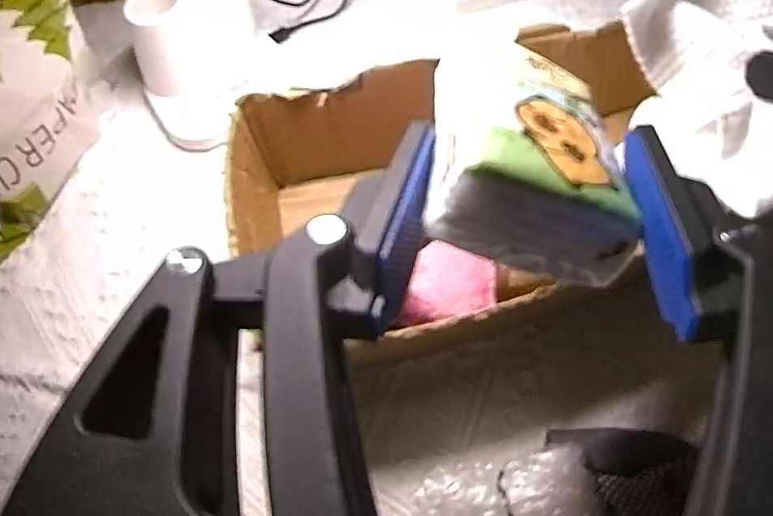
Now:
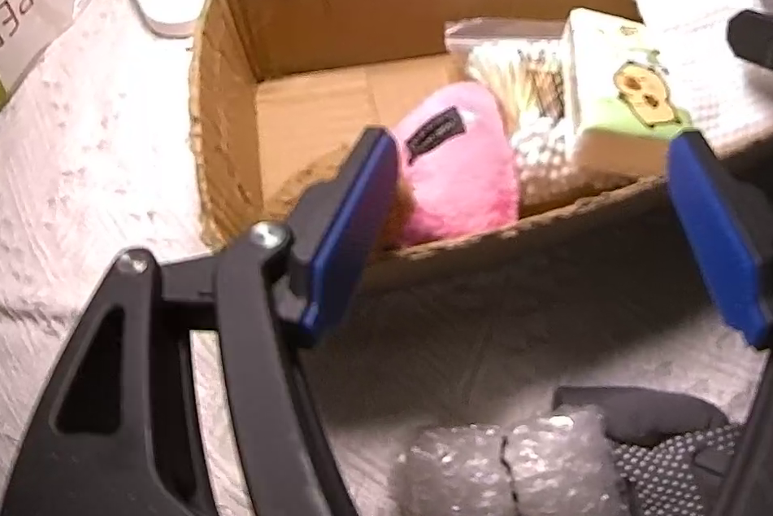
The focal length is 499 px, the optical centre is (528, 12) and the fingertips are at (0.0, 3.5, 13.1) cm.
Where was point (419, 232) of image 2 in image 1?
[418, 314]
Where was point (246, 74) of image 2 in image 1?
[269, 184]
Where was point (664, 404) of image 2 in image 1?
[637, 440]
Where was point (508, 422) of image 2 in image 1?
[504, 459]
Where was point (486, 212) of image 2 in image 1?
[468, 297]
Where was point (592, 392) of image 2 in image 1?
[576, 433]
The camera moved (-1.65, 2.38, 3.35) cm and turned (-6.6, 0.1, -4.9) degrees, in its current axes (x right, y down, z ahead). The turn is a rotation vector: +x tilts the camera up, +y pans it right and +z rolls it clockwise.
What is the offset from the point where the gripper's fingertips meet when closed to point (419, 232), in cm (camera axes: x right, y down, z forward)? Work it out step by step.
Match in image 1: (418, 314)
Lens distortion: too large to triangulate
Estimated depth ≈ 13.9 cm
Right of the camera ≈ -3.3 cm
Down from the camera ≈ 6.7 cm
Offset = (right, down, depth) - fingertips = (-3.3, 6.7, 13.9) - (0.0, 3.5, 13.1) = (-3.3, 3.2, 0.8) cm
Between the fingers? no
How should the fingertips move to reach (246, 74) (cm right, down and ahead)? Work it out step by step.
Match in image 1: (269, 184)
Lens distortion: too large to triangulate
Estimated depth ≈ 19.2 cm
Right of the camera ≈ -12.3 cm
Down from the camera ≈ 2.7 cm
Offset = (right, down, depth) - fingertips = (-12.3, 2.7, 19.2) - (0.0, 3.5, 13.1) = (-12.3, -0.8, 6.1) cm
Between the fingers? no
